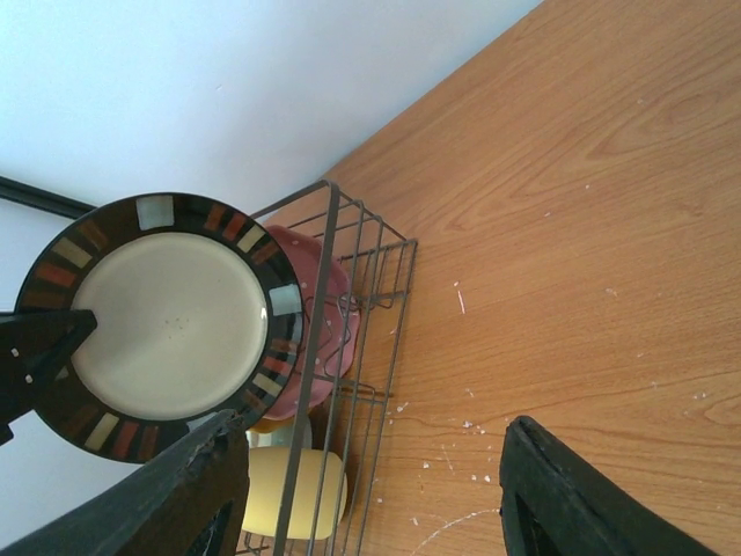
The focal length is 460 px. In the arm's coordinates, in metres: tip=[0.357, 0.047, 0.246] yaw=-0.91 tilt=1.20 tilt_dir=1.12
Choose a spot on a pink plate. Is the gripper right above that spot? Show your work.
Pink plate: pixel (302, 249)
Spot straight below the gripper: (732, 484)
Error right in the picture ~ -0.281 m
Error up in the picture ~ 0.238 m
Picture right, in the arm's axes = (cos(yaw), sin(yaw)) = (cos(-0.91), sin(-0.91)) = (0.614, -0.790)
Picture up, in the arm's axes = (-sin(yaw), cos(yaw)) = (0.790, 0.614)
Move = error right * picture right + error up * picture up = -0.281 * (0.614, -0.790) + 0.238 * (0.790, 0.614) = (0.015, 0.368) m
Target = tip + move = (0.357, 0.047) + (0.015, 0.368) = (0.372, 0.415) m
Length of the move = sqrt(0.015**2 + 0.368**2) = 0.368 m
Lined up (within 0.02 m)? 0.368 >= 0.02, so no
